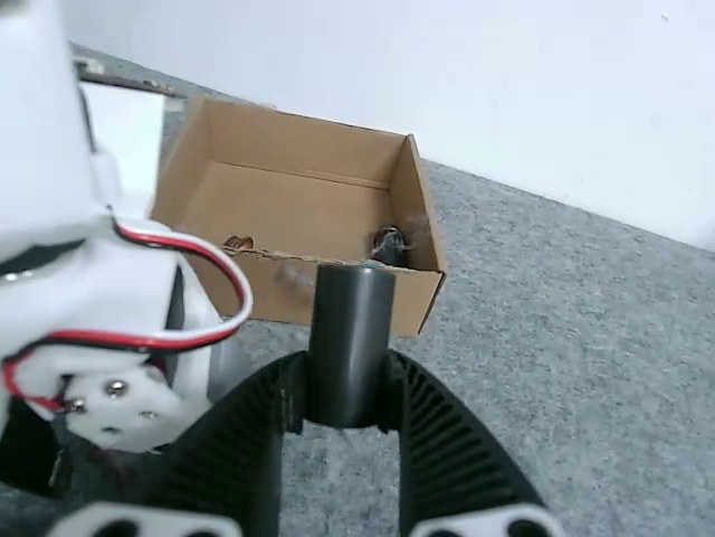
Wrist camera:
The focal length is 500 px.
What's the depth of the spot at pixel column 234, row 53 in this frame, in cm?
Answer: ~44.9 cm
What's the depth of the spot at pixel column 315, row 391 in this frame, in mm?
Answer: ~122 mm
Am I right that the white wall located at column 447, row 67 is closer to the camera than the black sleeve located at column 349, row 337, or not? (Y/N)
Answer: N
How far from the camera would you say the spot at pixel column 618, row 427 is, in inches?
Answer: ~10.6 in
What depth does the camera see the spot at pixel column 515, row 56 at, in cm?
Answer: ~39.6 cm
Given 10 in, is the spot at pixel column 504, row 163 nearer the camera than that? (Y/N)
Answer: N
